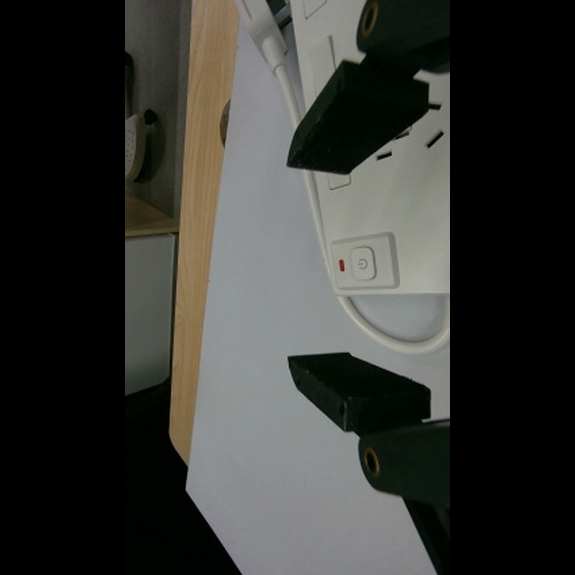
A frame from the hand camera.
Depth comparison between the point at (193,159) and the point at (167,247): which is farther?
the point at (167,247)
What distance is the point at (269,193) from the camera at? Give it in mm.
231 mm
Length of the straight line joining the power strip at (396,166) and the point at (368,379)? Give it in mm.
108 mm
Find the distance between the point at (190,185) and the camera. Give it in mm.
337 mm
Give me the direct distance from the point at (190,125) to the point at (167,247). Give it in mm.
1170 mm
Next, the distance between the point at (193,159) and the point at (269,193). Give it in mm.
145 mm
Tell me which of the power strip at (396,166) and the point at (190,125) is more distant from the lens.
the point at (190,125)
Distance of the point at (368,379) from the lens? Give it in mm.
76 mm
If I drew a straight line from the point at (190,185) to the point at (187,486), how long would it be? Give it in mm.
476 mm
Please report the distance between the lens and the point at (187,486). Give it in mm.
487 mm
